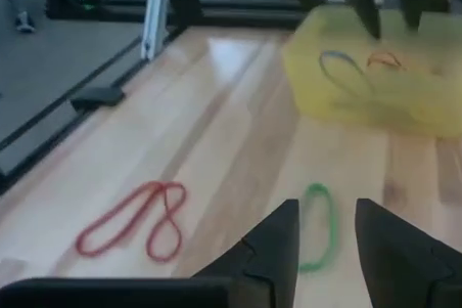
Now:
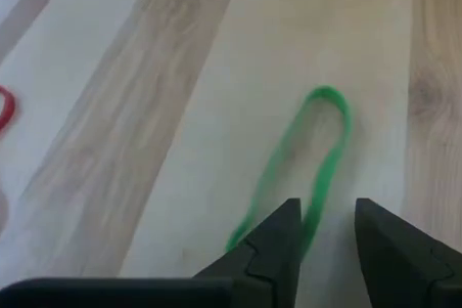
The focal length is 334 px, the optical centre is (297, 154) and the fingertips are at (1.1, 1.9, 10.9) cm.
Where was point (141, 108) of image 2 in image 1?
[248, 195]
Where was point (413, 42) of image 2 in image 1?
[386, 166]
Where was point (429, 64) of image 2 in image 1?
[393, 177]
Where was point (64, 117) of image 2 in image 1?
[209, 198]
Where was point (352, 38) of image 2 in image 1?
[354, 164]
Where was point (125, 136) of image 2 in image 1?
[241, 208]
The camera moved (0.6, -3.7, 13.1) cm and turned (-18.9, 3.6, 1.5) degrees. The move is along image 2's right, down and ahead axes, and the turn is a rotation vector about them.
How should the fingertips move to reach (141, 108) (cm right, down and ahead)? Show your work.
In image 1: (248, 195)
Lens distortion: small
With the camera's turn undone = (248, 195) rotated by (18.9, -3.6, -1.5) degrees = (225, 85)
Disparity in x = 225 - 141 = 84 px
Pixels from centre = 225 - 297 = -72 px
Depth = (focal length × move right - pixels from centre × move ahead) / disparity = (334 × 0.6 - (-72) × 13.1) / 84 = (200.4 - (-943.2)) / 84 = 1143.6 / 84 = 13.6 cm
Right of the camera = (x - centre x) × depth / focal length = (141 - 297) × 13.6 / 334 = -6.4 cm
Down from the camera = (y - centre y) × depth / focal length = (108 - 154) × 13.6 / 334 = -1.9 cm
From the fingertips = (right, down, depth) - fingertips = (-6.4, -1.9, 13.6) - (1.1, 1.9, 10.9) = (-7.5, -3.8, 2.7) cm
Between the fingers? no
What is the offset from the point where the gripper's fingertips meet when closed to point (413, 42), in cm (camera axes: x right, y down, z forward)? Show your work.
In image 1: (386, 166)
Lens distortion: small
With the camera's turn undone = (386, 166) rotated by (18.9, -3.6, -1.5) degrees = (366, 51)
Disparity in x = 366 - 413 = -47 px
Pixels from centre = 366 - 297 = 69 px
Depth = (focal length × move right - pixels from centre × move ahead) / disparity = (334 × 0.6 - 69 × 13.1) / (-47) = (200.4 - 903.9) / (-47) = -703.5 / (-47) = 15.0 cm
Right of the camera = (x - centre x) × depth / focal length = (413 - 297) × 15.0 / 334 = 5.2 cm
Down from the camera = (y - centre y) × depth / focal length = (42 - 154) × 15.0 / 334 = -5.0 cm
From the fingertips = (right, down, depth) - fingertips = (5.2, -5.0, 15.0) - (1.1, 1.9, 10.9) = (4.1, -6.9, 4.1) cm
Between the fingers? no
